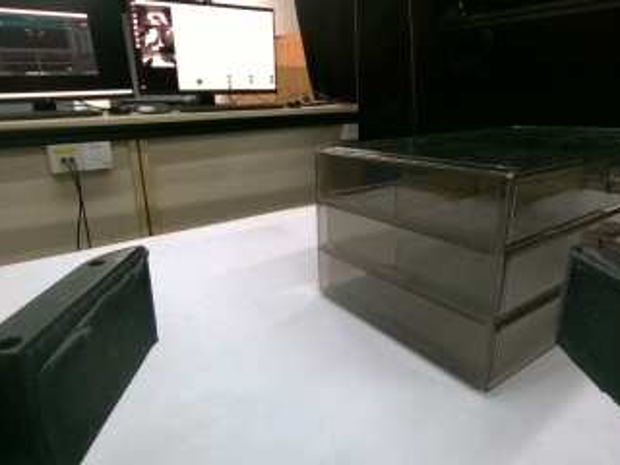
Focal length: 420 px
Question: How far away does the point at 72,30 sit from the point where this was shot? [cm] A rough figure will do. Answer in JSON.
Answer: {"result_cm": 108}

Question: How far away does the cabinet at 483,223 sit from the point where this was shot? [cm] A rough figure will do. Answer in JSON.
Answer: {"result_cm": 19}

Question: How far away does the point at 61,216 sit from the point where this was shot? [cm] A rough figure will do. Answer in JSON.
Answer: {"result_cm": 107}

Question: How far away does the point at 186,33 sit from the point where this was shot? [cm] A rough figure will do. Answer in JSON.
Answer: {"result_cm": 123}

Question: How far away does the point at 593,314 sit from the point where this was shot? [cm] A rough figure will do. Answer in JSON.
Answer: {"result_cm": 7}

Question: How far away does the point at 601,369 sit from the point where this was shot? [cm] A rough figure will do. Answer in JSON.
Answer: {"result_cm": 7}

